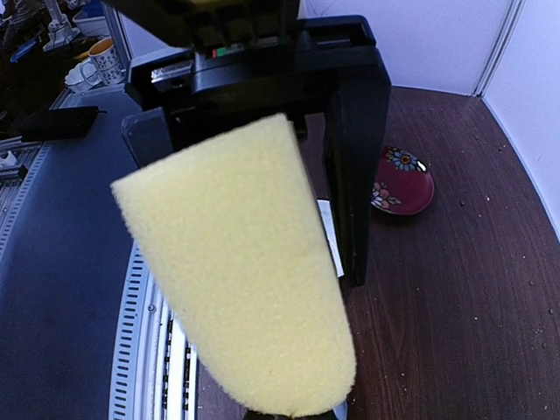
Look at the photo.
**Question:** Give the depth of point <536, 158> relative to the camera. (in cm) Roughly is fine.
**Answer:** 54 centimetres or so.

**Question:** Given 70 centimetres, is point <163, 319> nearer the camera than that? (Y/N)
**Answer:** Y.

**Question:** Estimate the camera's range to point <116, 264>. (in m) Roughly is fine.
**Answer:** Looks like 0.42 metres.

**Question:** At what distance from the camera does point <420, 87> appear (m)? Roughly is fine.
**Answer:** Close to 0.76 metres.

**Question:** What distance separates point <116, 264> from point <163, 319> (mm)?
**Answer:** It's about 125 millimetres.

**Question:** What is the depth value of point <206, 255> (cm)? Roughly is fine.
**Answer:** Looks like 6 centimetres.

